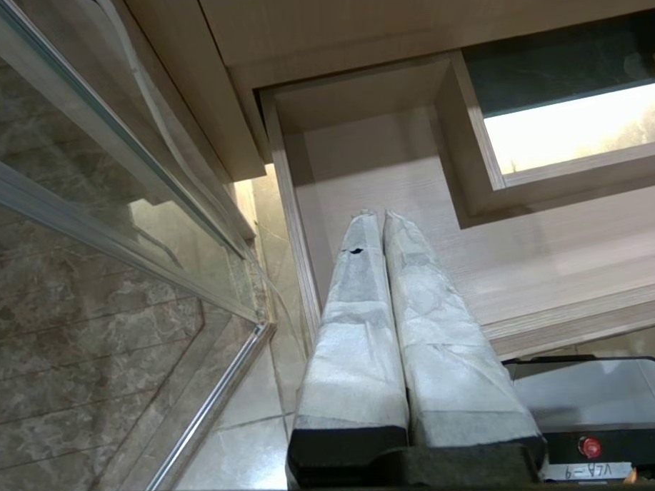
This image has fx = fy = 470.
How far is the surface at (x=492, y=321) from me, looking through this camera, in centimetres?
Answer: 61.6 centimetres
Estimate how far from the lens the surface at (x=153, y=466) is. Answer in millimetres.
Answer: 730 millimetres
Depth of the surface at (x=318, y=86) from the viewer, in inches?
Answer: 22.3 inches
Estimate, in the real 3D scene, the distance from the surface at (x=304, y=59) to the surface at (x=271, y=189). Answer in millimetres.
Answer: 407 millimetres
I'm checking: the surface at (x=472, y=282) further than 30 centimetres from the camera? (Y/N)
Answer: Y
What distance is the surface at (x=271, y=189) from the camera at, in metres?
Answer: 0.878 metres
